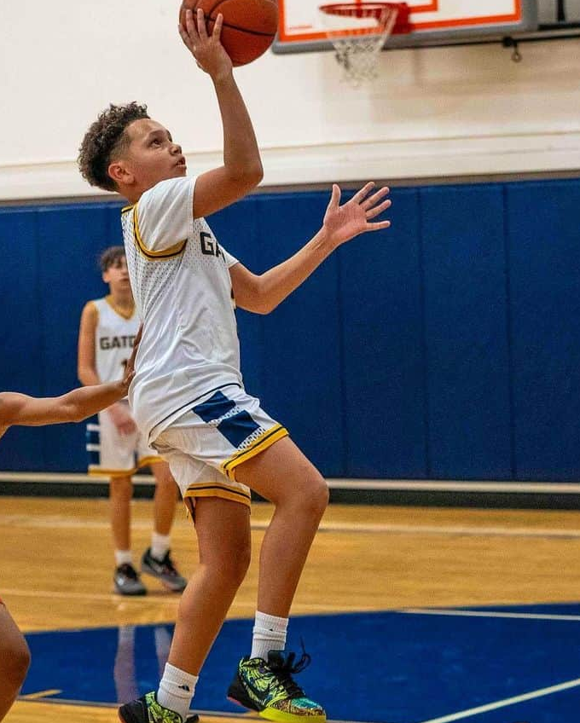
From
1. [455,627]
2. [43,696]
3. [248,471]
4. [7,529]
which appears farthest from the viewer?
[7,529]

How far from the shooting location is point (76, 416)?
4309 mm

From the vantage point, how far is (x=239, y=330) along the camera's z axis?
38.0 feet

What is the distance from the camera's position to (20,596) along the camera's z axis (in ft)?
26.5

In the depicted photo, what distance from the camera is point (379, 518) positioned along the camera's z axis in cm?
1065

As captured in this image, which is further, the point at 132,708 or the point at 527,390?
the point at 527,390

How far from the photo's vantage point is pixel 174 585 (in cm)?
801

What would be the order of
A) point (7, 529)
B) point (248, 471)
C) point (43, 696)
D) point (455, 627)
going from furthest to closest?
point (7, 529)
point (455, 627)
point (43, 696)
point (248, 471)

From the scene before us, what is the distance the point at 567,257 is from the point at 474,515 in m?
1.78

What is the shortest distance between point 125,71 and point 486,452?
12.6ft

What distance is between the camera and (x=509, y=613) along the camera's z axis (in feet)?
24.2

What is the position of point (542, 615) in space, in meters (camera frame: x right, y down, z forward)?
(1.12, 1.14, 7.30)

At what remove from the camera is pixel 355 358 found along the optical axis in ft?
36.8

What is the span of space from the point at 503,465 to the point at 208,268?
7166 millimetres

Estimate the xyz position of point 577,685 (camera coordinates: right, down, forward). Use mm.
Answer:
(1038, 1168, 5918)

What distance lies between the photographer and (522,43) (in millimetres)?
10767

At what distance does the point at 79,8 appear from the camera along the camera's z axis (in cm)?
1209

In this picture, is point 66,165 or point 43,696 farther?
point 66,165

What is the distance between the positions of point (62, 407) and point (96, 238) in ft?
24.7

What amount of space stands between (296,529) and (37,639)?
11.4 ft

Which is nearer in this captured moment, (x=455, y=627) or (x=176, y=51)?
(x=455, y=627)

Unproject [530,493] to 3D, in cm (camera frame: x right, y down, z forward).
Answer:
(159, 87, 1084)

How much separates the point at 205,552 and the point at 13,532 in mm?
6777
